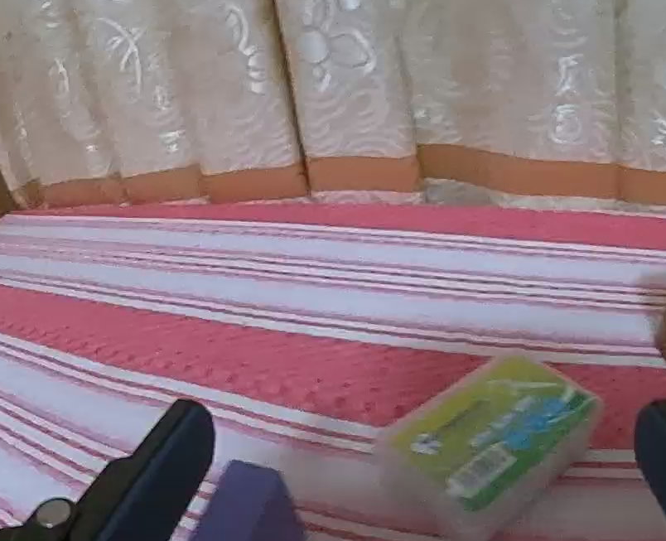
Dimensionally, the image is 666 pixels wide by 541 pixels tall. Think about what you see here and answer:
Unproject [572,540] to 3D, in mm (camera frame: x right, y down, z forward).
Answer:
(80, 97, 146)

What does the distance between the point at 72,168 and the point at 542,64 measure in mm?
441

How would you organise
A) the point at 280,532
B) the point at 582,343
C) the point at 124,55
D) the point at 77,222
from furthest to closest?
the point at 77,222 > the point at 124,55 > the point at 582,343 > the point at 280,532

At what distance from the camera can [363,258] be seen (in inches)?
13.02

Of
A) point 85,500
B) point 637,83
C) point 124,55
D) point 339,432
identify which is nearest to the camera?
point 85,500

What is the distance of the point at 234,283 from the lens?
1.062 ft

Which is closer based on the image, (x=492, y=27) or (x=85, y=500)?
(x=85, y=500)

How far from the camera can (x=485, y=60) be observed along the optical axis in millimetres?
327

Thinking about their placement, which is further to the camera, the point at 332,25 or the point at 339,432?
the point at 332,25

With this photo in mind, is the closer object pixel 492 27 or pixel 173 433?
pixel 173 433

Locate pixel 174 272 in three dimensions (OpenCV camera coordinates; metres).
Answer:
(-0.112, 0.002, 0.345)

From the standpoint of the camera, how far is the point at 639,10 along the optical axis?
27.3cm

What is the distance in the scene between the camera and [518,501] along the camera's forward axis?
15.3 cm

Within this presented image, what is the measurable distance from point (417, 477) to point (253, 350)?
0.430 feet

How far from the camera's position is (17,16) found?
1.221ft

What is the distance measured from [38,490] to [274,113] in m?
0.303

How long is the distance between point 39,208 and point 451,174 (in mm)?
445

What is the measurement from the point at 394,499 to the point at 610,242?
0.784 feet

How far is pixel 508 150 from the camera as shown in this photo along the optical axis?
1.170ft

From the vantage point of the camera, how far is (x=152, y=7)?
35.8cm

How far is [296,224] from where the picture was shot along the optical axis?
384 millimetres

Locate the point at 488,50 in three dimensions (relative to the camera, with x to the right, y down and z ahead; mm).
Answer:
(105, -156, 322)

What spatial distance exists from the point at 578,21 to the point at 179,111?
0.316m
